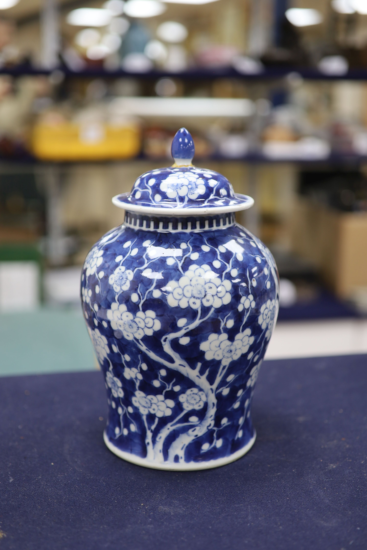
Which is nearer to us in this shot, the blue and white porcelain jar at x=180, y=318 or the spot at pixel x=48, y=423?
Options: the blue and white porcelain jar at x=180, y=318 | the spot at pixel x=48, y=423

the blue and white porcelain jar at x=180, y=318

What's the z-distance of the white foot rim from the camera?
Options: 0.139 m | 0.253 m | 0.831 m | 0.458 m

0.831 m

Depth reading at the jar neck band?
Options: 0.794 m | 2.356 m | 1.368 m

0.794 m

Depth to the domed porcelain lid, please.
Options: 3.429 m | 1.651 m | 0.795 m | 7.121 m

0.795 m

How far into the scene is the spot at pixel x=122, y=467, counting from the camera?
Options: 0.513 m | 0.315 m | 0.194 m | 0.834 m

0.834 m

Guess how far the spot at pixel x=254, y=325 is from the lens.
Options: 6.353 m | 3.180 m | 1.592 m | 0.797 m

0.797 m

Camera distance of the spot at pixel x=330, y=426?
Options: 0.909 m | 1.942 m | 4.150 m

0.909 m

